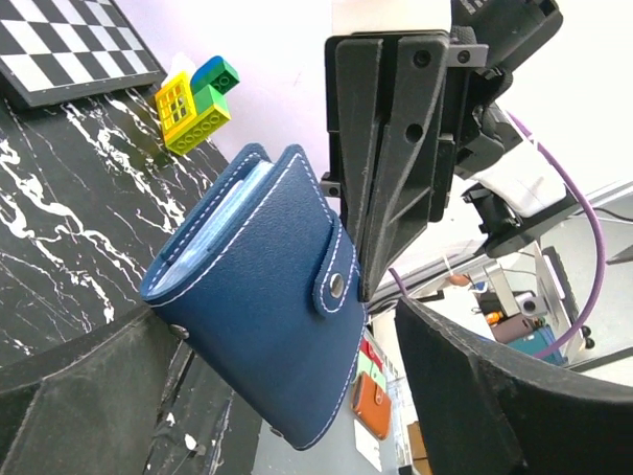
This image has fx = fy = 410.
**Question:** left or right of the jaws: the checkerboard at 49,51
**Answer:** left

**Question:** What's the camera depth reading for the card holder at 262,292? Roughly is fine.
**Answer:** 13 centimetres

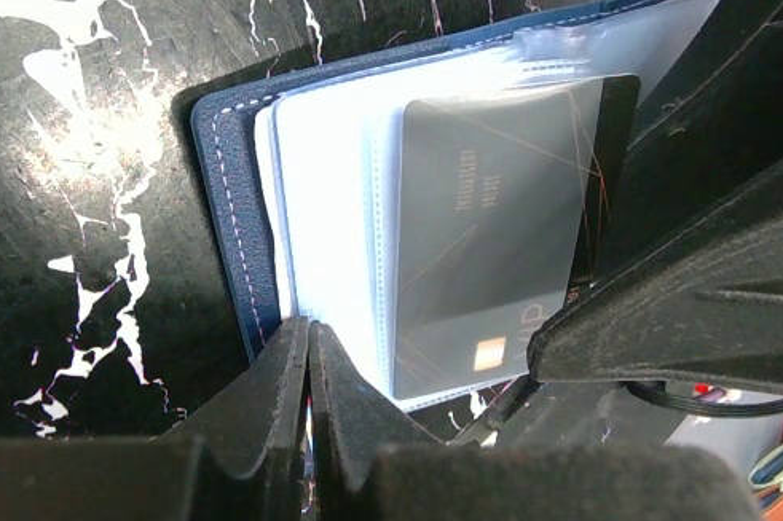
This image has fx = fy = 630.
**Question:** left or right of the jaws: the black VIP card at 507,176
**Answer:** right

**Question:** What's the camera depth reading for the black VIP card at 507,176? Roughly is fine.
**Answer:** 14 centimetres

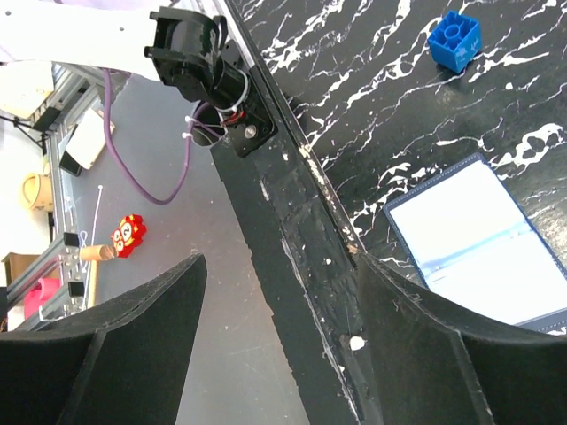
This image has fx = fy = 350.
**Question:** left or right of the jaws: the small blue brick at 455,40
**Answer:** right

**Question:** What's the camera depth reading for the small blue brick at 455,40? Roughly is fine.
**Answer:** 32 centimetres

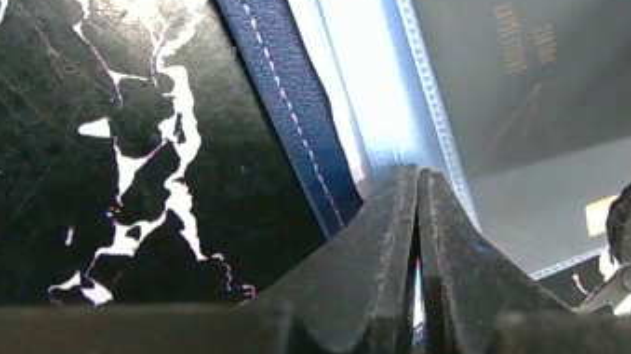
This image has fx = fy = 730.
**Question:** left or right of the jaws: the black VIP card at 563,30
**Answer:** right

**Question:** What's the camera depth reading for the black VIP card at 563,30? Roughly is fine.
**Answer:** 14 centimetres

